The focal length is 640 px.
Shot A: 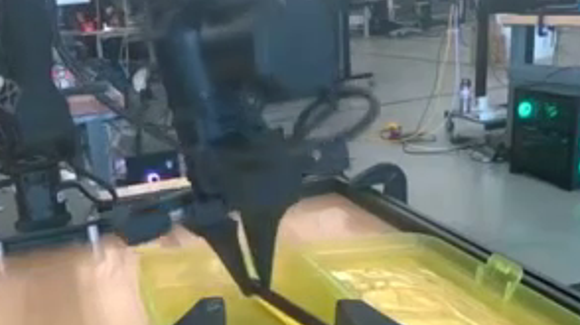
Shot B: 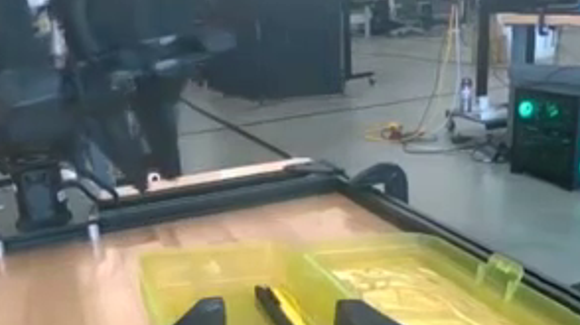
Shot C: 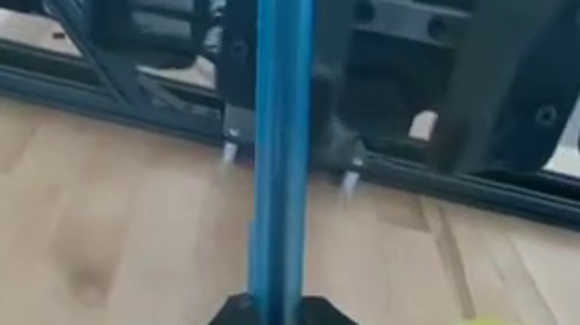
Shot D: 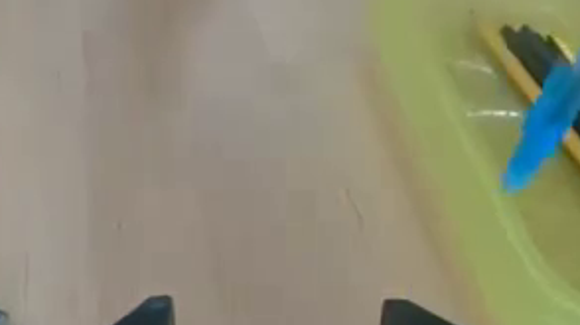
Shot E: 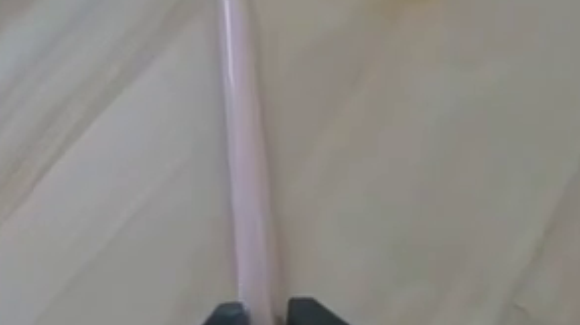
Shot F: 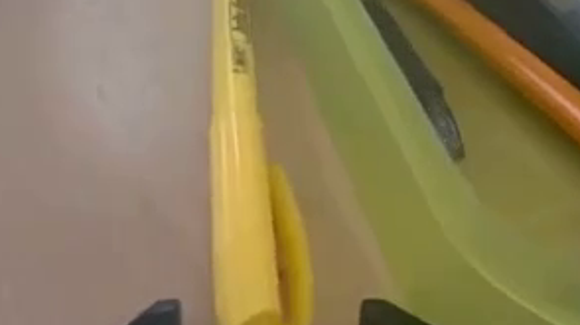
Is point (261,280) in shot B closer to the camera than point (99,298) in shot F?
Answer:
nope
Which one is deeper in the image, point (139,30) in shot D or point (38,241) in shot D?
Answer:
point (139,30) in shot D
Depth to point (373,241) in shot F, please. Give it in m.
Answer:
0.12 m
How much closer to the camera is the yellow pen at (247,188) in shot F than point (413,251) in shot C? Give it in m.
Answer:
0.38 m
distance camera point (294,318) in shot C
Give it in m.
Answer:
0.10 m
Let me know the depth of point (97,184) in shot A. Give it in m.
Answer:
0.78 m
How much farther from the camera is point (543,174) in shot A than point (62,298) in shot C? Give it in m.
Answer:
3.39 m
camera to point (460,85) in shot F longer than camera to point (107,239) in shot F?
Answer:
yep
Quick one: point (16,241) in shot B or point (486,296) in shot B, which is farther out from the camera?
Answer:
point (16,241) in shot B
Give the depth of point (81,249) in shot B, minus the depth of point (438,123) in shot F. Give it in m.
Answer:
0.54 m
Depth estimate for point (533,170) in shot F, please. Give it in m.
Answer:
0.15 m
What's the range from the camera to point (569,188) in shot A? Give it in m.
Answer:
3.58 m
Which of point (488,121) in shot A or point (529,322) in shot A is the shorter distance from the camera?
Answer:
point (529,322) in shot A
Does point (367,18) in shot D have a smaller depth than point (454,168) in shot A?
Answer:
yep
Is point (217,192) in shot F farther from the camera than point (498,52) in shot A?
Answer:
nope
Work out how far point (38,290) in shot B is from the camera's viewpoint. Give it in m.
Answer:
0.57 m
